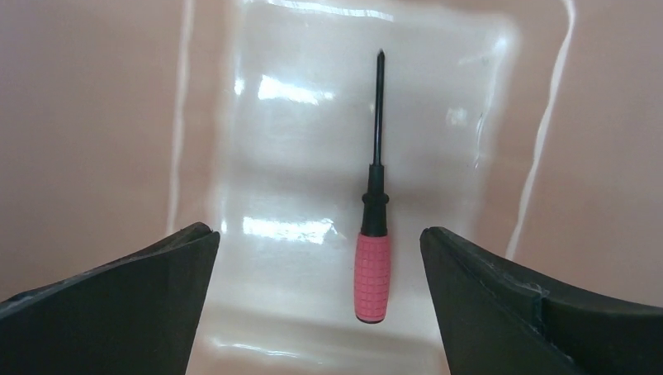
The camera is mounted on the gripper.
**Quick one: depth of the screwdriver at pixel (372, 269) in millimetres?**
About 217 mm.

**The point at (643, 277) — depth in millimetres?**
About 232 mm.

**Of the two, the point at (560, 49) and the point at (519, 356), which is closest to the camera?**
The point at (519, 356).

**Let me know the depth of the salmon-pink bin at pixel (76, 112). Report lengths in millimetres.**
About 219 mm.

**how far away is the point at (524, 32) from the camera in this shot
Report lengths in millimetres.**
About 202 mm.

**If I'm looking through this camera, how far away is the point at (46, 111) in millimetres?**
About 219 mm.

